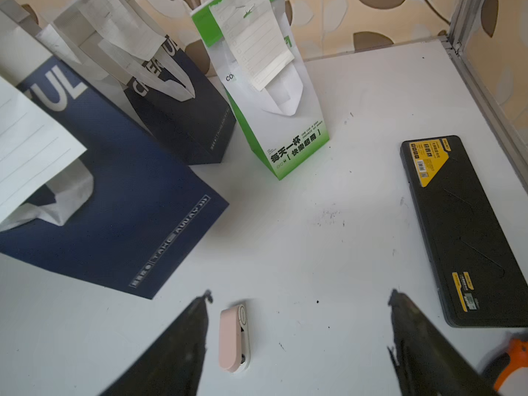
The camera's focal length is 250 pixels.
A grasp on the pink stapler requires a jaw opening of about four centimetres.
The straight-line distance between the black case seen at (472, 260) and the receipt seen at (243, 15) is thirty-eight centimetres.
